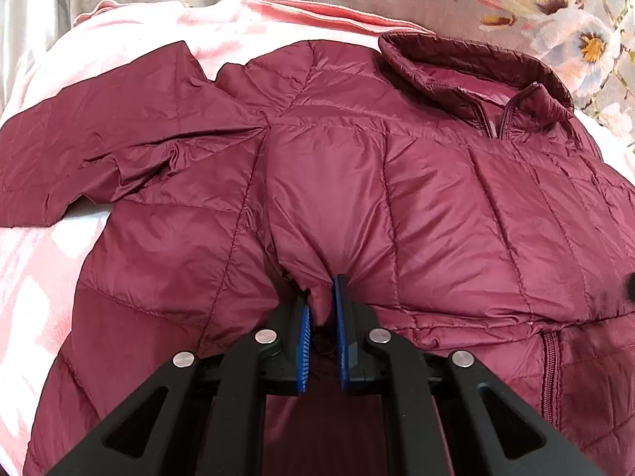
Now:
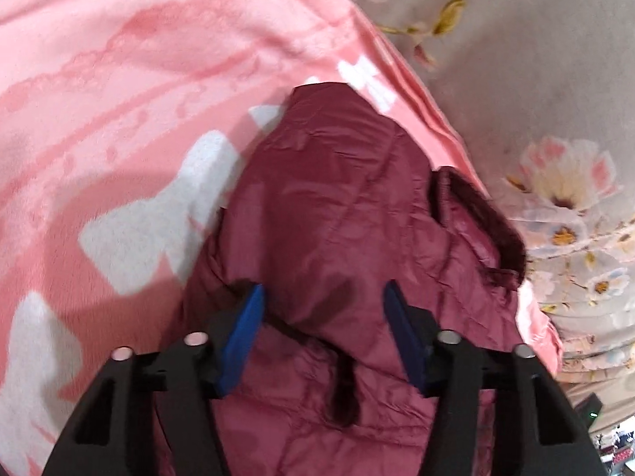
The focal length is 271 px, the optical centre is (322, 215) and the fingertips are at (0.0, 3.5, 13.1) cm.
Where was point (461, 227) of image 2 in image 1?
[454, 84]
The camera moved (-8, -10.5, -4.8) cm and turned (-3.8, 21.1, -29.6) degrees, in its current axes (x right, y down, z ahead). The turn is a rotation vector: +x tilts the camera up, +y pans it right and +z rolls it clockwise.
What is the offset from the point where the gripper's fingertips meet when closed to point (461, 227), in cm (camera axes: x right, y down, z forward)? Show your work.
In image 1: (454, 84)
Lens distortion: too large to triangulate
Depth ≈ 31.6 cm
Right of the camera ≈ 17.9 cm
Down from the camera ≈ 1.6 cm
Offset = (right, down, depth) - fingertips = (17.9, 1.6, 31.6) - (0.0, 3.5, 13.1) = (17.9, -1.9, 18.5) cm
Between the fingers? no
